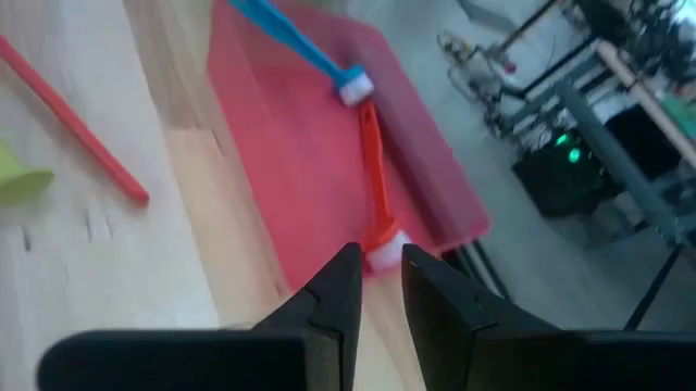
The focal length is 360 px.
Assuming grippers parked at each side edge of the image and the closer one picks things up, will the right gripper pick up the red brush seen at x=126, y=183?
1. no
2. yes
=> 1
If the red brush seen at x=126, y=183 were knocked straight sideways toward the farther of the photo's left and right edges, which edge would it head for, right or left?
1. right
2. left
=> 1
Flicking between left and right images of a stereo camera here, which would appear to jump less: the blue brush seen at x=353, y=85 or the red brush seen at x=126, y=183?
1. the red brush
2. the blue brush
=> 2
